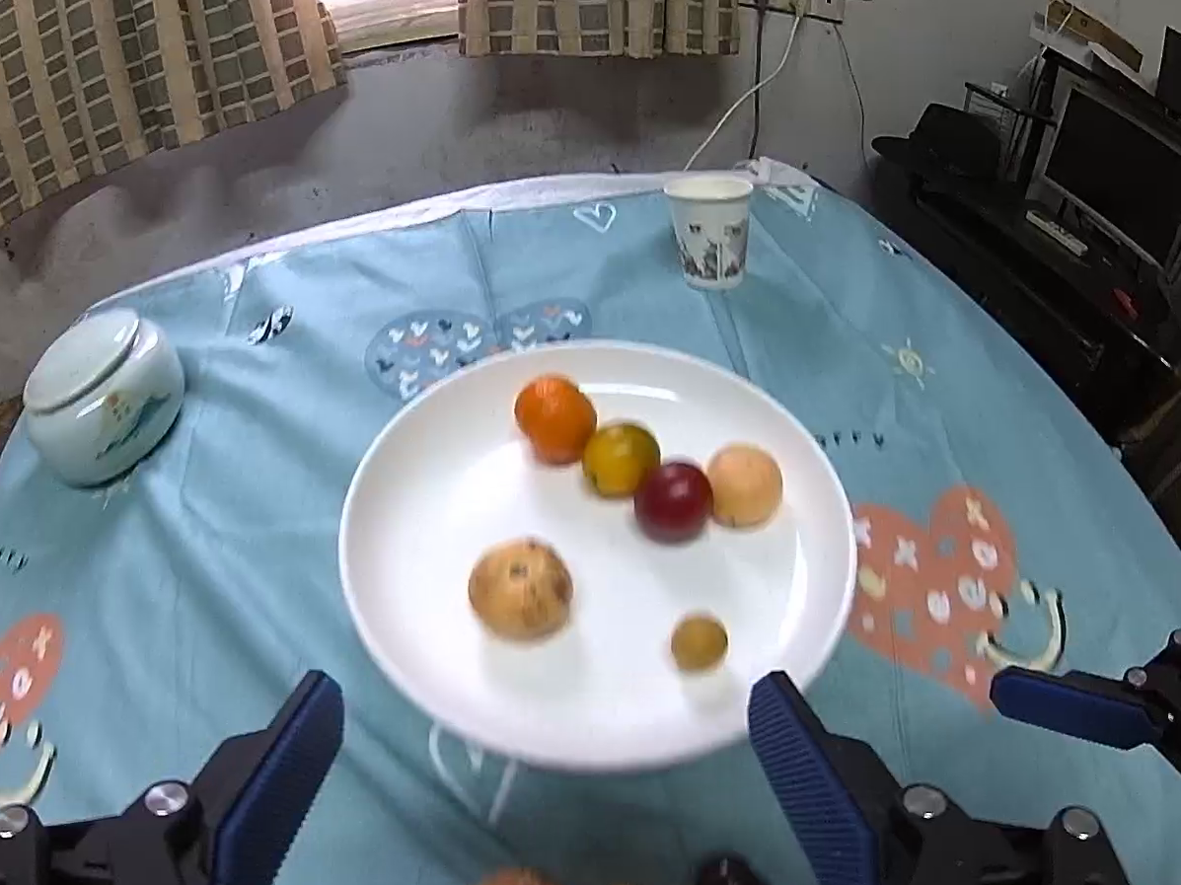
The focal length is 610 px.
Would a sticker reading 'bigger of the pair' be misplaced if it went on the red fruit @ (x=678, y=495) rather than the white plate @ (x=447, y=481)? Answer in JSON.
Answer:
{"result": "yes"}
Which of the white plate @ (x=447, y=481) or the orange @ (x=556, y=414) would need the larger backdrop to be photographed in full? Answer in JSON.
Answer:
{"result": "the white plate"}
